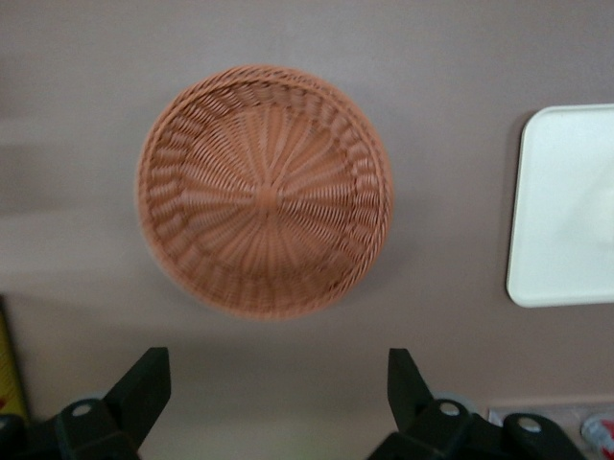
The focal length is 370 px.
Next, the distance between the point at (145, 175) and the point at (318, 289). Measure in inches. Approximately 9.6 in
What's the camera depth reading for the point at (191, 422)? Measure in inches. Approximately 22.3 in
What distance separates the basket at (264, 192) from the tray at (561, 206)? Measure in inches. Approximately 15.4 in
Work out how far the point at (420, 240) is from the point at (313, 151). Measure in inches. Approximately 7.3 in
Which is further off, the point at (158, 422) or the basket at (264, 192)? The point at (158, 422)
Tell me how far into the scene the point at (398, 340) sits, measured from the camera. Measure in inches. Approximately 21.2 in
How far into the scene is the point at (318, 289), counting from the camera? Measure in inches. Approximately 18.5 in
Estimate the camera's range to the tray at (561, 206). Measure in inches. Approximately 19.3 in
